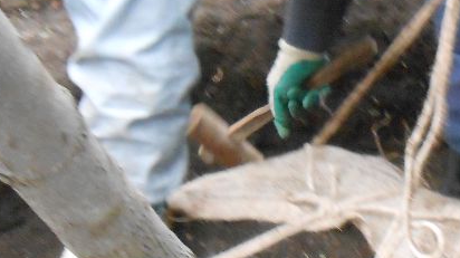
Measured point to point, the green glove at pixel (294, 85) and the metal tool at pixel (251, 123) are 0.08m apart.
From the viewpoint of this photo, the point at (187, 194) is 1.36m away.
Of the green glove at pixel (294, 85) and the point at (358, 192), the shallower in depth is the point at (358, 192).
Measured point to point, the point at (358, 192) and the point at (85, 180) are 0.58m apart.
